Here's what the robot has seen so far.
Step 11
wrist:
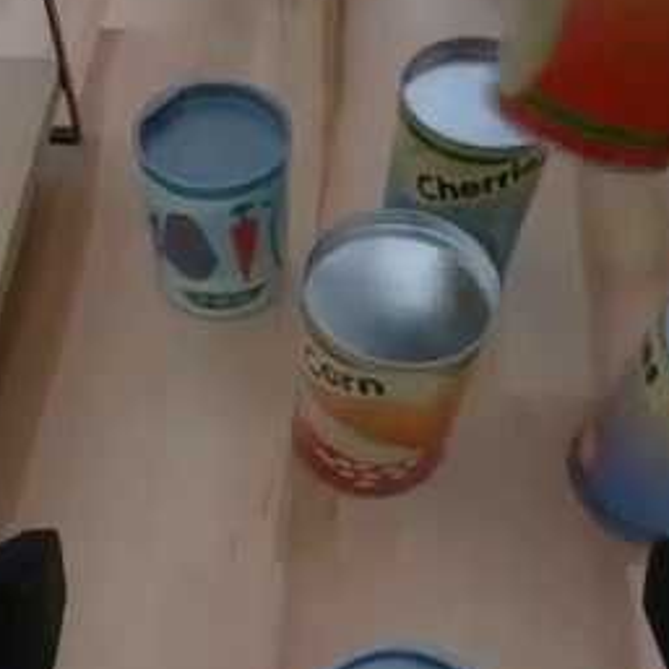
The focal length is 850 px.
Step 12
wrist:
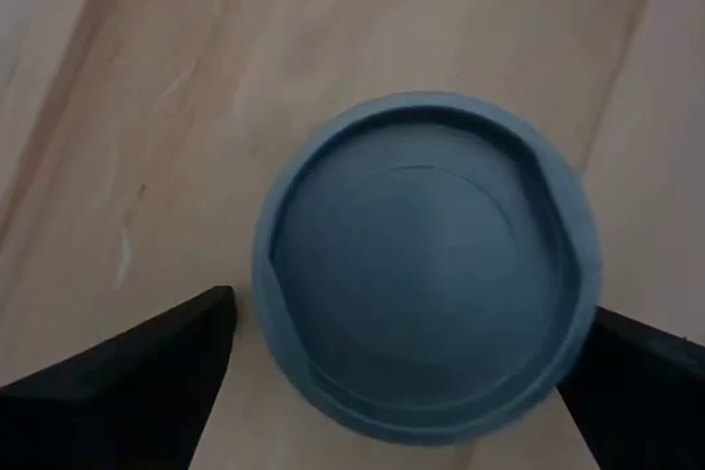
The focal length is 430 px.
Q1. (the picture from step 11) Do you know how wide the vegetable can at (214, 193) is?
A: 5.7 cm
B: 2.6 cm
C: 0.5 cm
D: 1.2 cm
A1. A

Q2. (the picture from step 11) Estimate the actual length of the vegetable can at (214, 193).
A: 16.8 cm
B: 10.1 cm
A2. B

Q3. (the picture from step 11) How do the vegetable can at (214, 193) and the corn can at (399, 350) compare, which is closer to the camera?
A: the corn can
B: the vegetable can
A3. A

